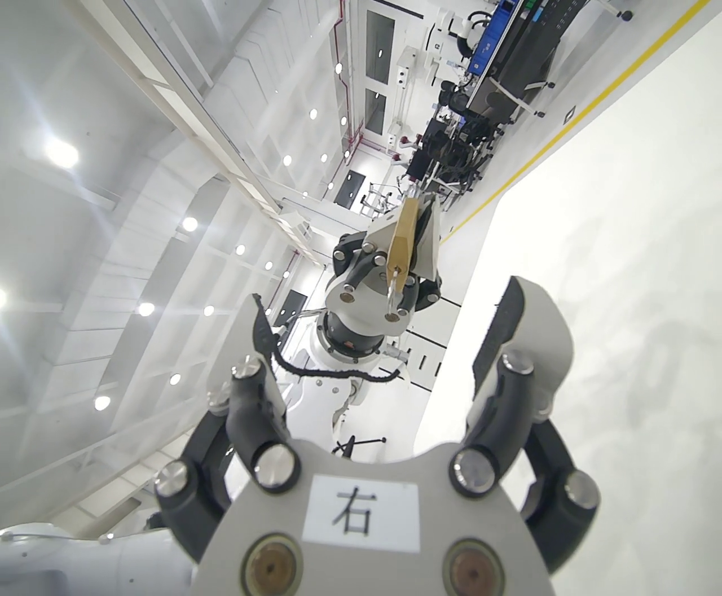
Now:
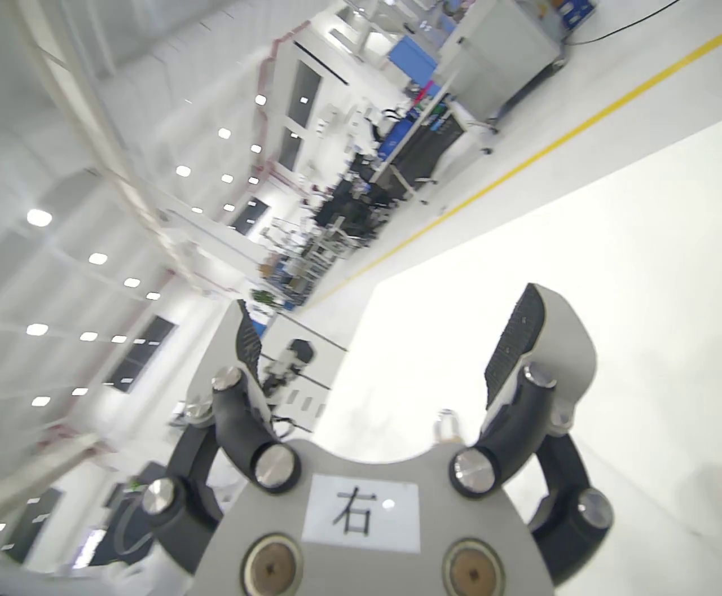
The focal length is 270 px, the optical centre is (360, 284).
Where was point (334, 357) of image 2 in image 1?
[448, 314]
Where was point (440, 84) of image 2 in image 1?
out of view
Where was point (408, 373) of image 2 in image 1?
[622, 313]
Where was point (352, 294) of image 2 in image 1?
[462, 244]
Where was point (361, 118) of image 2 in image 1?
[444, 37]
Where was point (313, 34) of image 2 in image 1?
out of view
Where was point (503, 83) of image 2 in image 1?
out of view
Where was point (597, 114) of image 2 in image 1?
out of view
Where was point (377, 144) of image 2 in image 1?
[467, 62]
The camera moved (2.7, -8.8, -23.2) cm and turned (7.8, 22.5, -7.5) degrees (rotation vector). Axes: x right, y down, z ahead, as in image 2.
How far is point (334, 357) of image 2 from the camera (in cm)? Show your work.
Same point in image 1: (448, 314)
Lens distortion: small
With the camera's turn undone = (448, 314) rotated by (-7.8, -22.5, 7.5) degrees = (333, 354)
Shift in y = 354 - 357 = -3 px, too small to triangulate
Depth by eye ≈ 237.8 cm
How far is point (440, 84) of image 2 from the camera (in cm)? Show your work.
Same point in image 1: out of view, so can't triangulate
Depth by eye ≈ 272.2 cm
